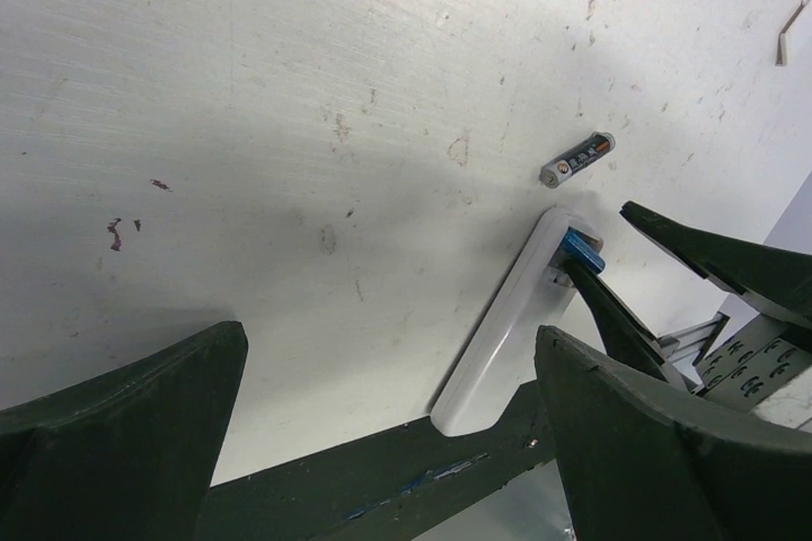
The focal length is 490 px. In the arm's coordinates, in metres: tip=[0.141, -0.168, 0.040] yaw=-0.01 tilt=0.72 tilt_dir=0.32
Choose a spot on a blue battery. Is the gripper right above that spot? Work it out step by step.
Blue battery: at (582, 250)
Going straight down, the gripper lands at: (329, 278)
Error right in the image ≈ 0.125 m
Error up in the image ≈ -0.030 m (measured in the arm's xy plane; from this camera angle, the point appears above the landing spot)
Image right, in the arm's axes = (cos(yaw), sin(yaw)) = (cos(-0.01), sin(-0.01)) = (1.000, -0.010)
Image up, in the arm's axes = (-sin(yaw), cos(yaw)) = (0.010, 1.000)
Move = error right × image right + error up × image up = 0.125 × (1.000, -0.010) + (-0.030) × (0.010, 1.000) = (0.125, -0.031) m
Target = tip + move = (0.141, -0.168) + (0.125, -0.031) = (0.266, -0.199) m
Length of the move = √(0.125² + (-0.031)²) = 0.129 m
Lined up (within 0.02 m)? 0.129 ≥ 0.02, so no
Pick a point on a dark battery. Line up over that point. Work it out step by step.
Dark battery: at (577, 159)
Going straight down, the gripper lands at: (329, 278)
Error right in the image ≈ 0.126 m
Error up in the image ≈ 0.012 m
Image right, in the arm's axes = (cos(yaw), sin(yaw)) = (cos(-0.01), sin(-0.01)) = (1.000, -0.010)
Image up, in the arm's axes = (-sin(yaw), cos(yaw)) = (0.010, 1.000)
Move = error right × image right + error up × image up = 0.126 × (1.000, -0.010) + 0.012 × (0.010, 1.000) = (0.126, 0.011) m
Target = tip + move = (0.141, -0.168) + (0.126, 0.011) = (0.267, -0.157) m
Length of the move = √(0.126² + 0.011²) = 0.126 m
Lined up already (within 0.02 m)? 0.126 ≥ 0.02, so no
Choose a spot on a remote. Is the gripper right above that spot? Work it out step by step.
Remote: at (505, 338)
Going straight down, the gripper lands at: (329, 278)
Error right in the image ≈ 0.085 m
Error up in the image ≈ -0.070 m
Image right, in the arm's axes = (cos(yaw), sin(yaw)) = (cos(-0.01), sin(-0.01)) = (1.000, -0.010)
Image up, in the arm's axes = (-sin(yaw), cos(yaw)) = (0.010, 1.000)
Move = error right × image right + error up × image up = 0.085 × (1.000, -0.010) + (-0.070) × (0.010, 1.000) = (0.084, -0.071) m
Target = tip + move = (0.141, -0.168) + (0.084, -0.071) = (0.225, -0.239) m
Length of the move = √(0.084² + (-0.071)²) = 0.110 m
Lined up (within 0.02 m)? 0.110 ≥ 0.02, so no
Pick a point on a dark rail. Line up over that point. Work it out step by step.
Dark rail: at (381, 485)
Going straight down, the gripper lands at: (329, 278)
Error right in the image ≈ 0.019 m
Error up in the image ≈ -0.163 m
Image right, in the arm's axes = (cos(yaw), sin(yaw)) = (cos(-0.01), sin(-0.01)) = (1.000, -0.010)
Image up, in the arm's axes = (-sin(yaw), cos(yaw)) = (0.010, 1.000)
Move = error right × image right + error up × image up = 0.019 × (1.000, -0.010) + (-0.163) × (0.010, 1.000) = (0.017, -0.163) m
Target = tip + move = (0.141, -0.168) + (0.017, -0.163) = (0.158, -0.331) m
Length of the move = √(0.017² + (-0.163)²) = 0.164 m
Lined up already (within 0.02 m)? 0.164 ≥ 0.02, so no
